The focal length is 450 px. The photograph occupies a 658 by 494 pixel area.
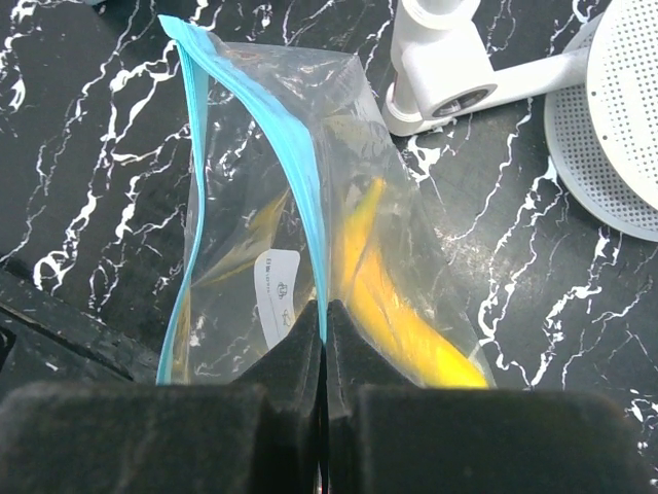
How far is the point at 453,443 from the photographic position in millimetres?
32

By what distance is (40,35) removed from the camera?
37.6cm

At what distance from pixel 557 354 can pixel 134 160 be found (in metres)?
0.376

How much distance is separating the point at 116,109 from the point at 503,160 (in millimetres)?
320

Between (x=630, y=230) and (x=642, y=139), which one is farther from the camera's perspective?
(x=630, y=230)

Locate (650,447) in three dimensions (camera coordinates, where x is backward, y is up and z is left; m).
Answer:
(-0.341, -0.156, -0.250)

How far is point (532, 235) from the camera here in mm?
353

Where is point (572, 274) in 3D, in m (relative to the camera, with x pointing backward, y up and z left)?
(-0.350, -0.022, -0.192)

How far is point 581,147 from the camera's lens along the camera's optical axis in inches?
13.85

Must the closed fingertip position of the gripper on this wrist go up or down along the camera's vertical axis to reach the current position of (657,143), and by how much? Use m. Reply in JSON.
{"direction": "up", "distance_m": 0.088}

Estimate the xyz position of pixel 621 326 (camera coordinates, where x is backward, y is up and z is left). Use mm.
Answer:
(-347, -63, -230)

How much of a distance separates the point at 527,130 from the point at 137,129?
319 mm

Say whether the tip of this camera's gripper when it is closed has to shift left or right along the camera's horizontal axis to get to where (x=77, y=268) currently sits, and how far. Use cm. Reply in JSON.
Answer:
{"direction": "left", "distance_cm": 20.6}

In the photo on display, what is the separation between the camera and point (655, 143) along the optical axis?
11.28 inches

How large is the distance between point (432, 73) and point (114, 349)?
0.323m

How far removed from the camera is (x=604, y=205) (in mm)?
348

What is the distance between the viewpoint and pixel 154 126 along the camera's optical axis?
368 millimetres

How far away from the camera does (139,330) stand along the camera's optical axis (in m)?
0.361

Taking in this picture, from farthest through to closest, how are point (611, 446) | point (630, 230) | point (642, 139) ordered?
1. point (630, 230)
2. point (642, 139)
3. point (611, 446)

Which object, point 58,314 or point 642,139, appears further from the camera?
point 58,314

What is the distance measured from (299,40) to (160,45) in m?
0.116

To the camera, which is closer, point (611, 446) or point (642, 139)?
point (611, 446)

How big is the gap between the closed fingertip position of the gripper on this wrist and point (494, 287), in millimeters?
242

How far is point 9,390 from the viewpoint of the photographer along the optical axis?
1.194 feet

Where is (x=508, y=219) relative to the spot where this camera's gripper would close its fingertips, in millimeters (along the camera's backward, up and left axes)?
(-205, 42, -144)

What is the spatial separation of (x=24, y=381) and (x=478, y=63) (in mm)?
410

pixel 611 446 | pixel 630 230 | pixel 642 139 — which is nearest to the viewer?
pixel 611 446
